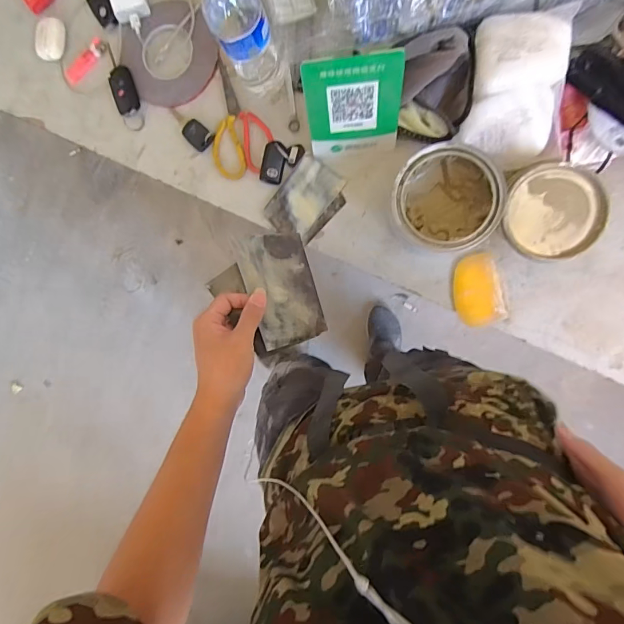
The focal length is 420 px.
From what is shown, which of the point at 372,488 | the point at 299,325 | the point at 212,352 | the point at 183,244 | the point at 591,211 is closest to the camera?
the point at 372,488

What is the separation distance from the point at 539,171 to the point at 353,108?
24.3 cm

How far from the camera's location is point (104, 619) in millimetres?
279

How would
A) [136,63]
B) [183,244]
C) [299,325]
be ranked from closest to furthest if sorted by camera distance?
[299,325], [136,63], [183,244]

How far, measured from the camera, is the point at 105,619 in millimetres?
280

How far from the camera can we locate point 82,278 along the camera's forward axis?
1.357m

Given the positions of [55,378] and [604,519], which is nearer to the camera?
[604,519]

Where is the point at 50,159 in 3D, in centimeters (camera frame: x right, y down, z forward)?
(-87.0, -50.5, 132.2)

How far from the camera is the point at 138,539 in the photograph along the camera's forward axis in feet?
1.160

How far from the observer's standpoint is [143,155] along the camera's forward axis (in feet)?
2.052

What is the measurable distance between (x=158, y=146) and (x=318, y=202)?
264mm

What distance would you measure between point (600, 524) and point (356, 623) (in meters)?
0.242

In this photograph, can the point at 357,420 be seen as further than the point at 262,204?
No

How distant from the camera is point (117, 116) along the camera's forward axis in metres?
0.622

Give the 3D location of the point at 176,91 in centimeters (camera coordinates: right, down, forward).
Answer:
(-20.5, -33.3, 61.1)

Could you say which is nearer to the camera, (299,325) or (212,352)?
(212,352)

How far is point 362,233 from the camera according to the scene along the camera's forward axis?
60.7 cm

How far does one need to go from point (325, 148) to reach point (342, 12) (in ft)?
0.531

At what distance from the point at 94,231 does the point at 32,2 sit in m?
0.830

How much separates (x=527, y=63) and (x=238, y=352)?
1.559ft

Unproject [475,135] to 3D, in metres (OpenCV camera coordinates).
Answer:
(0.213, -0.232, 0.556)

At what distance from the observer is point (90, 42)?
0.614 metres

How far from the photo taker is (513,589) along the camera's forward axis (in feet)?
0.758
